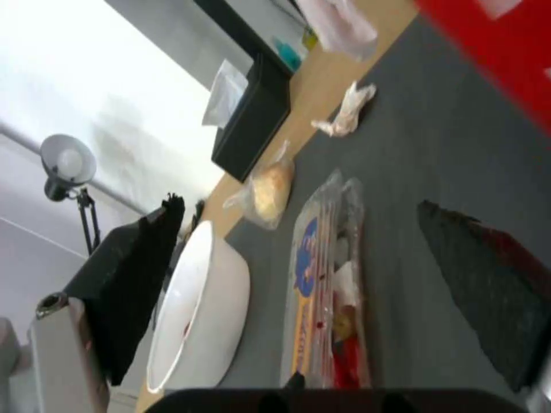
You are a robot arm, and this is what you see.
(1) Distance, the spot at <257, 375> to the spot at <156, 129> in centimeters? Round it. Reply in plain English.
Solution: Approximately 67 centimeters.
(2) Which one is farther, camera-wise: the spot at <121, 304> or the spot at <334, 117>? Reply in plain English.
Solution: The spot at <334, 117> is deeper.
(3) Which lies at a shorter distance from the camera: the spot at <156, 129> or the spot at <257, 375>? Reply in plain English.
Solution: Should be the spot at <257, 375>.
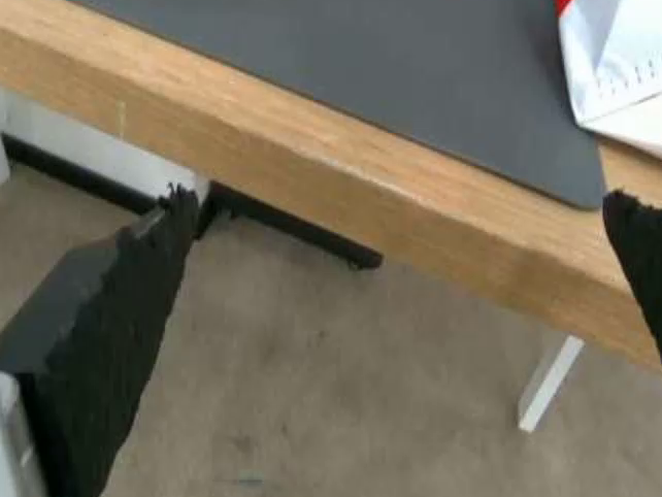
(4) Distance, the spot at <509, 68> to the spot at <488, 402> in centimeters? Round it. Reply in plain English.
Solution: Approximately 90 centimeters.
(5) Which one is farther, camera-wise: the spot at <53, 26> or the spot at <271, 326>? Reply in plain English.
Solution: The spot at <271, 326> is deeper.
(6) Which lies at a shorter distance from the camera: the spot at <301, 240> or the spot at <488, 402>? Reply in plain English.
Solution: Should be the spot at <488, 402>.
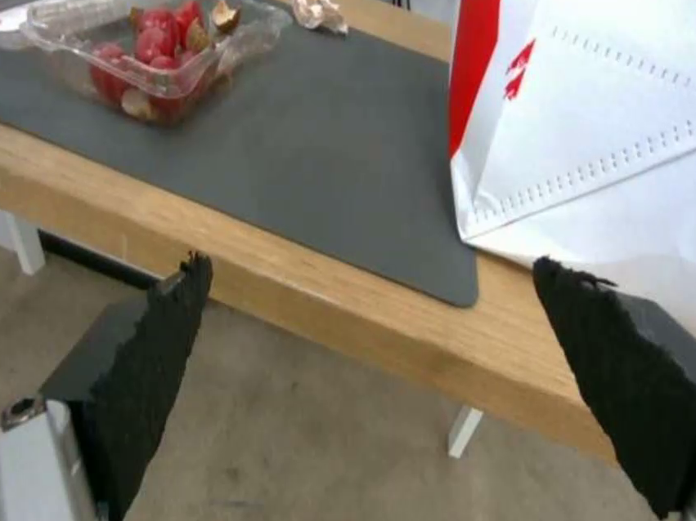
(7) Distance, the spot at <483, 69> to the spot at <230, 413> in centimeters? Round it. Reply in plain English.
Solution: Approximately 90 centimeters.
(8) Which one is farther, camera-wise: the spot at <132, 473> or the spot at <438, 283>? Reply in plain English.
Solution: The spot at <438, 283> is deeper.
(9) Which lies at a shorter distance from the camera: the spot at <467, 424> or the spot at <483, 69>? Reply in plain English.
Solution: Should be the spot at <483, 69>.
